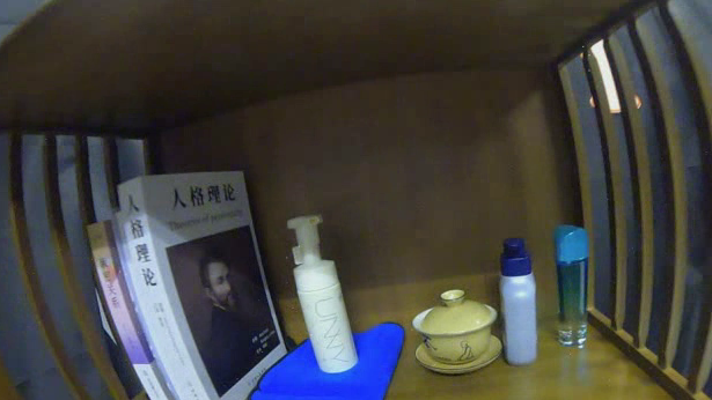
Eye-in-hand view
The white pump bottle near (322,301) is it farther from camera than the folded blue cloth near (351,390)?
Answer: yes
Work out which of the spot at (386,59) and the slim blue-capped bottle near (571,283) is closer to the camera.
Answer: the slim blue-capped bottle near (571,283)
What's the depth of the blue cap near (516,261) in this frame?
Answer: 319 millimeters
how far the spot at (232,163) from the slim blue-capped bottle near (571,283)
Answer: 439 millimeters
How far off is the saucer near (443,368) from whoever took this picture?
Answer: 318 millimeters
What's the distance from my viewpoint to the spot at (232,163)?
Answer: 487 millimeters
What's the z-distance of the spot at (632,150) from the camera?
Answer: 254 millimeters
